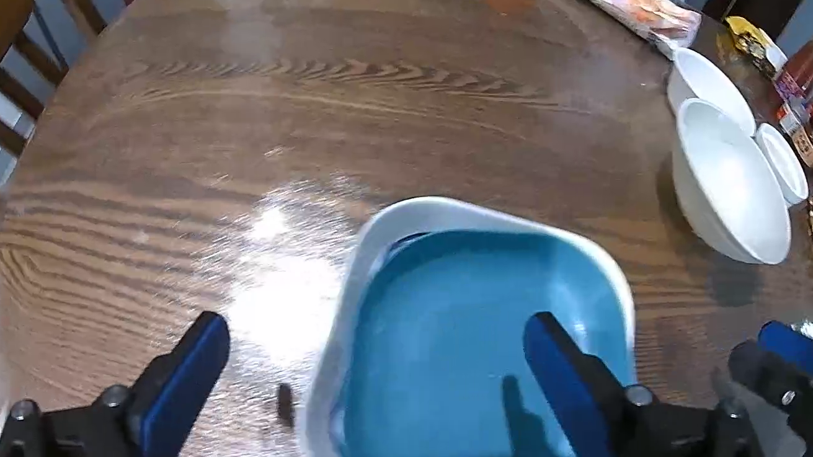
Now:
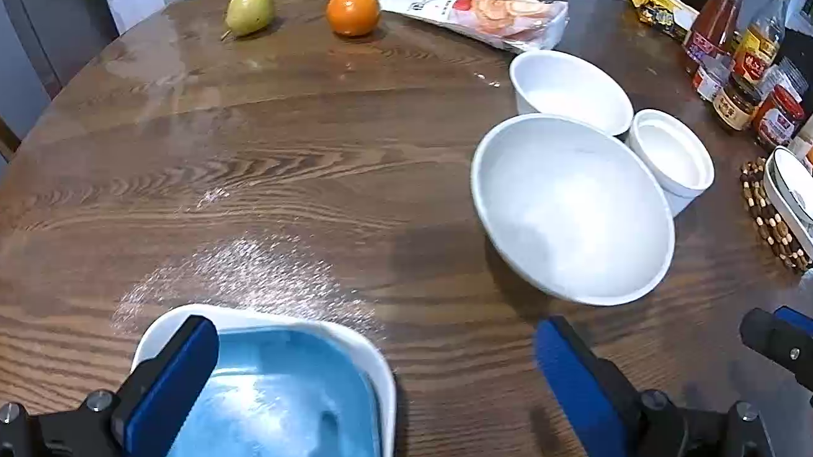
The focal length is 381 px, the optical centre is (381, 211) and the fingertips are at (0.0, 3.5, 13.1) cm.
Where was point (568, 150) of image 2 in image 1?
[717, 138]
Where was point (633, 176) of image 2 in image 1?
[761, 173]
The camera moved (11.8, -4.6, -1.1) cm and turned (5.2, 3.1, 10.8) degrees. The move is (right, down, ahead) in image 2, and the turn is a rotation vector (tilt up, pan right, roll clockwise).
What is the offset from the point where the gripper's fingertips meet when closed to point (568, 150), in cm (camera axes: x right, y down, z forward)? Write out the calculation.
Match in image 1: (717, 138)
Lens distortion: too large to triangulate
Estimated depth ~ 25.0 cm
Right of the camera ~ 13.6 cm
Down from the camera ~ -4.4 cm
From the fingertips = (right, down, depth) - fingertips = (13.6, -4.4, 25.0) - (0.0, 3.5, 13.1) = (13.6, -7.9, 11.9) cm
Between the fingers? no
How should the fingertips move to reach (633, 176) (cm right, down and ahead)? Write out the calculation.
Match in image 1: (761, 173)
Lens distortion: too large to triangulate
Estimated depth ~ 22.6 cm
Right of the camera ~ 17.8 cm
Down from the camera ~ -2.5 cm
From the fingertips = (right, down, depth) - fingertips = (17.8, -2.5, 22.6) - (0.0, 3.5, 13.1) = (17.8, -6.0, 9.5) cm
Between the fingers? no
